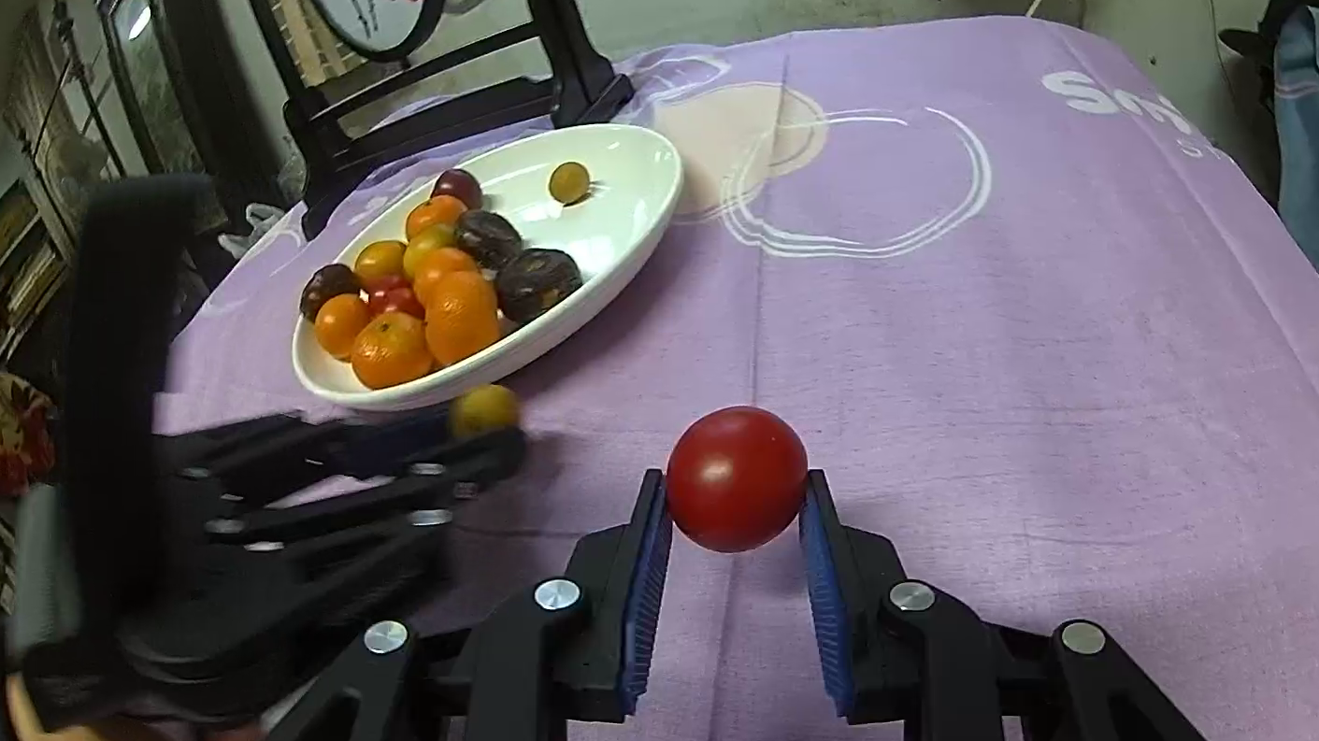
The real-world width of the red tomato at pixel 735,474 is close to 2.7 centimeters.
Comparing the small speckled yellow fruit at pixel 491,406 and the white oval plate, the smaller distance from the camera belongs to the small speckled yellow fruit.
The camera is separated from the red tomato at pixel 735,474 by 10.6 centimeters.
